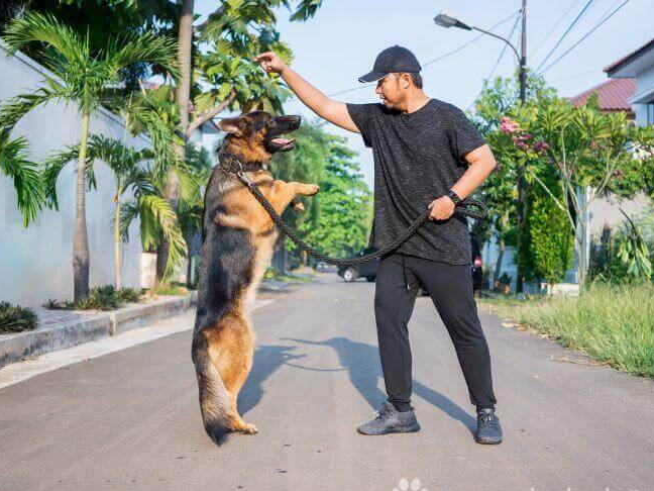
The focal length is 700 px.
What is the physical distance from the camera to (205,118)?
17.7 m

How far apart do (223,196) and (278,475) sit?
1.92 meters

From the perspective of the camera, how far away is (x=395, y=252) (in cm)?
436

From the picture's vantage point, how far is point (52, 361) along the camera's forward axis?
749 cm

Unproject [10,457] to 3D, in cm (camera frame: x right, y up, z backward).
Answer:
(-171, -114, -377)

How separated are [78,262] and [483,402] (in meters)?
8.54

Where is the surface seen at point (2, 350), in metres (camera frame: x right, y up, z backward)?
(-3.24, -1.04, -6.99)

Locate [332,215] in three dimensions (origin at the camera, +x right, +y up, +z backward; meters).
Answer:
(0.50, 2.66, -62.76)

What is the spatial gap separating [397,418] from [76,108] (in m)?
11.6

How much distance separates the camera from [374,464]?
3649mm

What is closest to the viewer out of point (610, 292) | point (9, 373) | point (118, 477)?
point (118, 477)

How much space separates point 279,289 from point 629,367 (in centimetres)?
2064

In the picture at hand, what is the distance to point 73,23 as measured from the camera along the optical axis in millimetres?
16714

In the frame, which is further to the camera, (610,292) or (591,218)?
(591,218)

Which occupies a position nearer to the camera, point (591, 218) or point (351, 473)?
point (351, 473)

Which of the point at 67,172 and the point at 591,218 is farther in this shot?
the point at 591,218

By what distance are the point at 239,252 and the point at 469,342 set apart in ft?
5.03

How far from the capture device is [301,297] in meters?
20.8

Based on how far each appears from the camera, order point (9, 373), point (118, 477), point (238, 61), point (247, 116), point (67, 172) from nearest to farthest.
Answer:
point (118, 477) → point (247, 116) → point (9, 373) → point (67, 172) → point (238, 61)

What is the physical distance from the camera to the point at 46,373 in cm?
666

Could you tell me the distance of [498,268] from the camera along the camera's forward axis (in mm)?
23881

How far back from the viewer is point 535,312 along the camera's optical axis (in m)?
11.3

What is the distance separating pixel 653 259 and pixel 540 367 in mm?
8741
